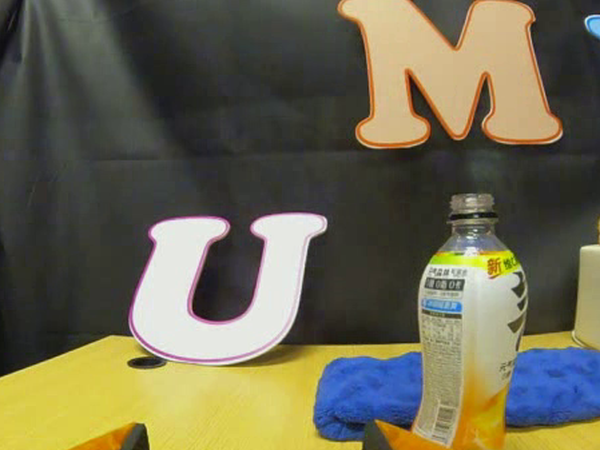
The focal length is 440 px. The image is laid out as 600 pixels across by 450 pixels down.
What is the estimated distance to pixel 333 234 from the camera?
76.3 centimetres

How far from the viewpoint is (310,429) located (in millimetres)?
368

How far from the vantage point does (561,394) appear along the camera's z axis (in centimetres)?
32.5

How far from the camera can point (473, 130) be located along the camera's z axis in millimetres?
699

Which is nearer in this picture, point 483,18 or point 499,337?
point 499,337

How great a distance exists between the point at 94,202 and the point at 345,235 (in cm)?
51.5

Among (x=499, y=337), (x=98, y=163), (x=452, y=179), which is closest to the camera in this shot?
(x=499, y=337)

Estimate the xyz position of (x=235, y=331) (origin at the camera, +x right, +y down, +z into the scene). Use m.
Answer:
(-0.098, 0.187, 0.634)

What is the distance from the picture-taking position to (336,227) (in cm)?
76.2

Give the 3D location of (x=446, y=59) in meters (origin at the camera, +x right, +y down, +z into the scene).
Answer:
(0.268, -0.338, 0.687)

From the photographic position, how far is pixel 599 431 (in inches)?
10.77

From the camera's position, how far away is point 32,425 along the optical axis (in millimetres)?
321

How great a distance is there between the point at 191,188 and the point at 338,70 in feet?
1.25

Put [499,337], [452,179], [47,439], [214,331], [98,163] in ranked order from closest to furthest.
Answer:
[499,337]
[47,439]
[214,331]
[452,179]
[98,163]

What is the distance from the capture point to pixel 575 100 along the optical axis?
0.67 metres

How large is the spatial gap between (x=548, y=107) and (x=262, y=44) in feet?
1.84

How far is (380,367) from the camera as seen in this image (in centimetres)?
45.2

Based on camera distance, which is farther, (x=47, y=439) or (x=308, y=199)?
(x=308, y=199)

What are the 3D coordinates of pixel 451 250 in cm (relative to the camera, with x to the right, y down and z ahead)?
(9.0, 1.6, 24.4)

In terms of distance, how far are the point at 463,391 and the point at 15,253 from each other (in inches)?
33.27

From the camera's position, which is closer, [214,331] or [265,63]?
[214,331]

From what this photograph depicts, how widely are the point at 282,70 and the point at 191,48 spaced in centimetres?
21.0

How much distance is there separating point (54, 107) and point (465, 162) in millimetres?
856
